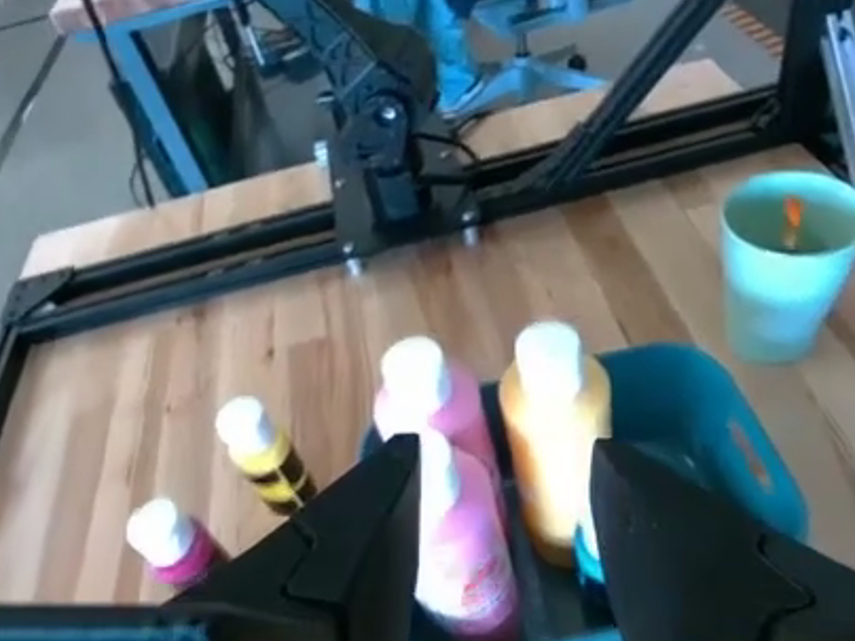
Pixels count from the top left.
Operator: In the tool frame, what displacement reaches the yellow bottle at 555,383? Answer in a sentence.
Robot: It's 34 millimeters right, 51 millimeters down and 169 millimeters forward.
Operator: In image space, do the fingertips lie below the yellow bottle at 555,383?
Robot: Yes.
